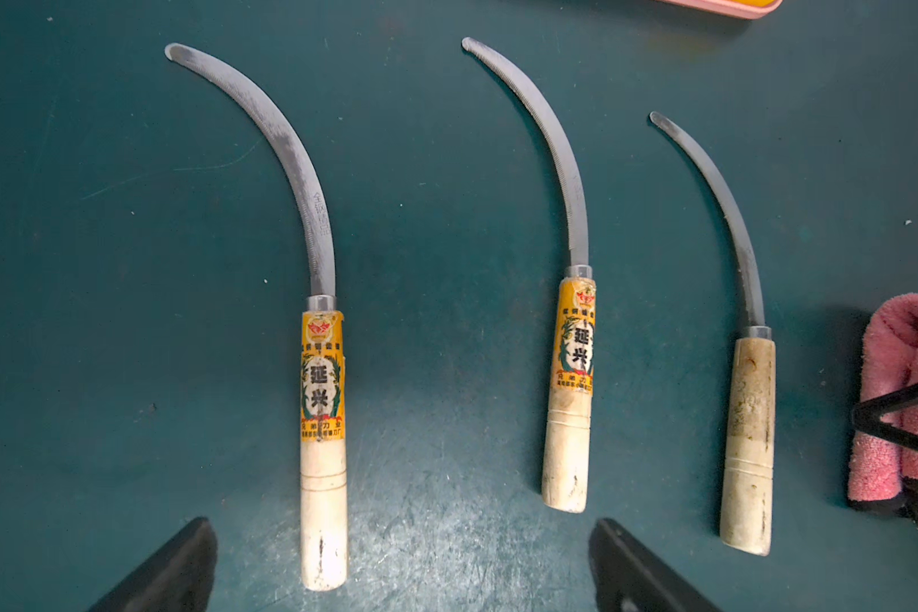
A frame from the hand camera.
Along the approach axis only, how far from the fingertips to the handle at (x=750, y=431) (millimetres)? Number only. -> 128
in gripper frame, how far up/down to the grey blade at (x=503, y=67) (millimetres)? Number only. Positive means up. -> 121
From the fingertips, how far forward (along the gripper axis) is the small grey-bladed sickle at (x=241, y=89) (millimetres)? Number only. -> 190
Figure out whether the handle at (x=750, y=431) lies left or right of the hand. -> right
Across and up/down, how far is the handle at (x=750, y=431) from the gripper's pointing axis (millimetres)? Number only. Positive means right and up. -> (221, -73)
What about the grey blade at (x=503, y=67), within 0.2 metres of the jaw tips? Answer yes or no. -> No.
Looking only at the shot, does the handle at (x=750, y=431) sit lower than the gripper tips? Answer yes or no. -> No.
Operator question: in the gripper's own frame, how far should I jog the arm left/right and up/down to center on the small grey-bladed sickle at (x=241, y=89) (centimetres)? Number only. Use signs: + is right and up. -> (-9.1, 10.6)
